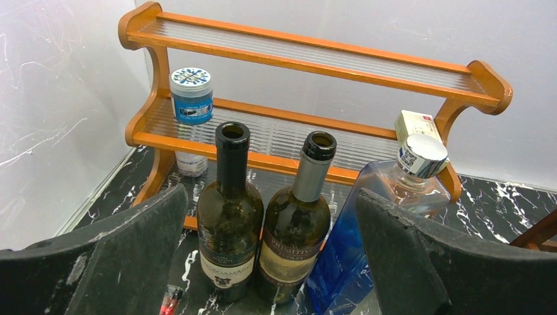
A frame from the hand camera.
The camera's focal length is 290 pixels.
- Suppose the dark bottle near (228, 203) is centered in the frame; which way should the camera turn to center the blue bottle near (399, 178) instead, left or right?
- right
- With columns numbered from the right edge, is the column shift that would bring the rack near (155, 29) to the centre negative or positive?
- negative
